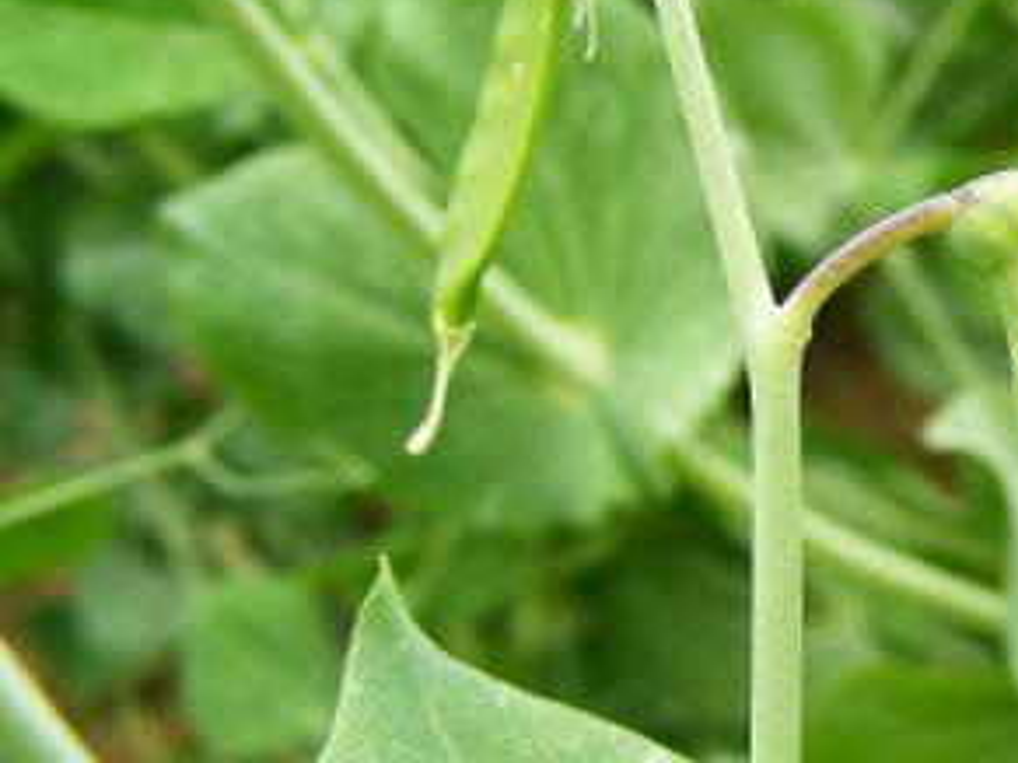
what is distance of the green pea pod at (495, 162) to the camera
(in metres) Around 0.233 metres.
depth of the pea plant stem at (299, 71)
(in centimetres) 30.9 centimetres or so.
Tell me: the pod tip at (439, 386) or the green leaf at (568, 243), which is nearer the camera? Should be the pod tip.
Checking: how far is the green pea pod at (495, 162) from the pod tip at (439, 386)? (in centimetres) It comes to 1.6 centimetres.
